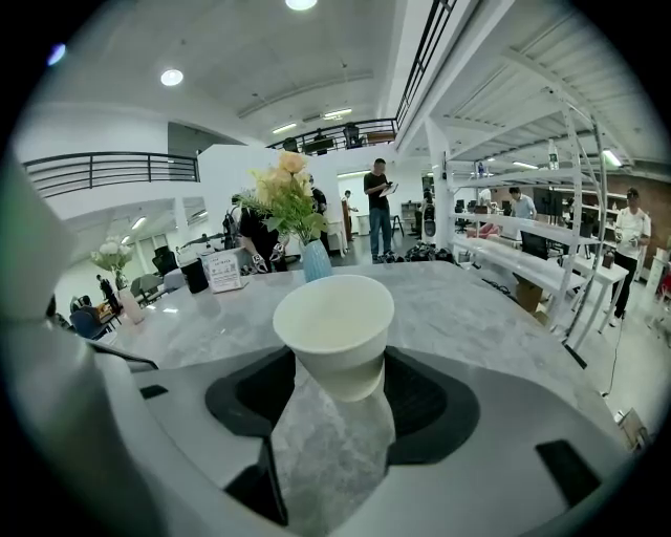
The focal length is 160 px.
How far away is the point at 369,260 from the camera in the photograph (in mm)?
2852

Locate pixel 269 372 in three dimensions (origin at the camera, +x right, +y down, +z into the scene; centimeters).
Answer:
(-3.3, 4.8, 6.4)

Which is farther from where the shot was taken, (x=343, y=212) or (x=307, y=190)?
(x=343, y=212)

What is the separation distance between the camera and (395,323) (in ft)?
0.75

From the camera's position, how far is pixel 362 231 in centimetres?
509.0

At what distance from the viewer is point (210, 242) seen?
3.13 m

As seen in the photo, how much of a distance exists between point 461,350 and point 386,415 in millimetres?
121

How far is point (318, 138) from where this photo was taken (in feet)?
13.52

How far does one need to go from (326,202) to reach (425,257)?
91.16 inches

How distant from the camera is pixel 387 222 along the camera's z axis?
275.1 cm

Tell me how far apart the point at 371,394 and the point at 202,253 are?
14.185 feet

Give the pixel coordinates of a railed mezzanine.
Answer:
(106, 164)

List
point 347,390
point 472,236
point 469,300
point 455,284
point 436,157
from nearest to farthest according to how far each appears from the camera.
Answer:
point 347,390, point 469,300, point 455,284, point 436,157, point 472,236

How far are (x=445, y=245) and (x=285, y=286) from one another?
270.2 centimetres

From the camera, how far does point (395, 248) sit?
3.50 metres

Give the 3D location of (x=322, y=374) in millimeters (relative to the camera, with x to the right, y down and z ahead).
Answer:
(-9, 55, 75)

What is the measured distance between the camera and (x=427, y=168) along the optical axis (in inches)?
167.63

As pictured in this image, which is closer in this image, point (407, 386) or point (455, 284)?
point (407, 386)
